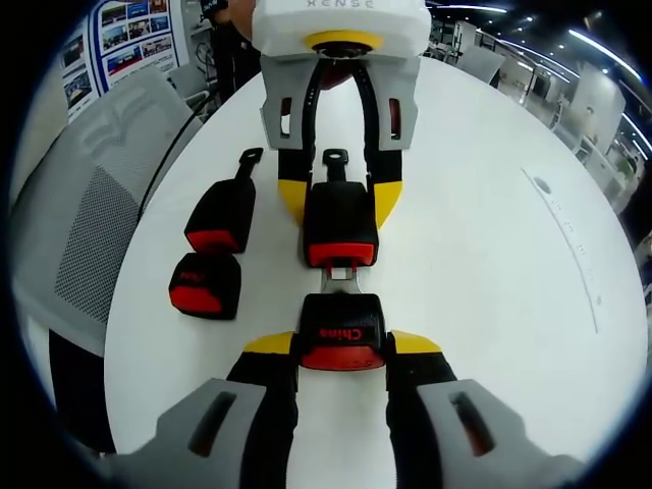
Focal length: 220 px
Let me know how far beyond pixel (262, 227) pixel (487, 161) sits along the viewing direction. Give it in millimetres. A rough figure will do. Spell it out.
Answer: Fifty-five millimetres
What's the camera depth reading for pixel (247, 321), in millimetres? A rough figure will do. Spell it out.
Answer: One hundred thirty-eight millimetres
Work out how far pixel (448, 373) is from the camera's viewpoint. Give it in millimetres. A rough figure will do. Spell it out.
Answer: Sixty-four millimetres
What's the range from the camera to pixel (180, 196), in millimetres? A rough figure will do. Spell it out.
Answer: Two hundred thirteen millimetres
